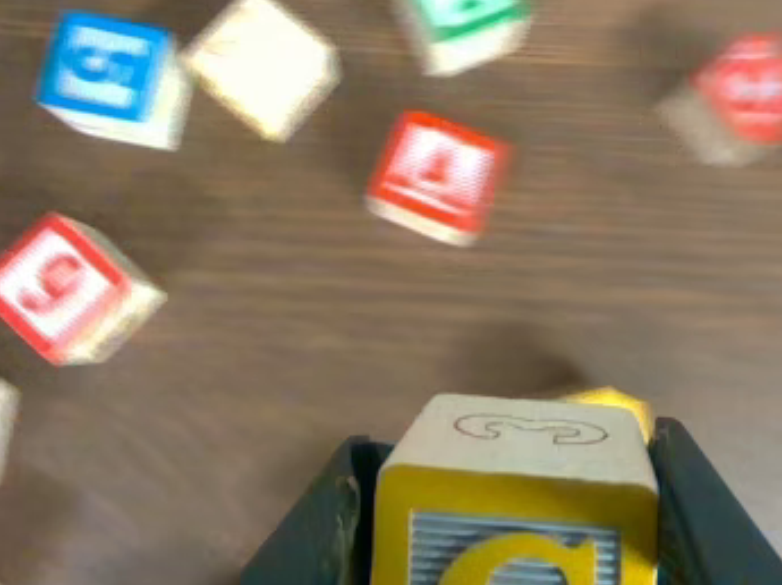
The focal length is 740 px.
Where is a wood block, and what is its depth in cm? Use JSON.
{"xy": [264, 62], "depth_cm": 22.4}
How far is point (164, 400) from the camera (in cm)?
23.1
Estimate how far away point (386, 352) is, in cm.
24.2
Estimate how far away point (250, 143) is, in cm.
24.8
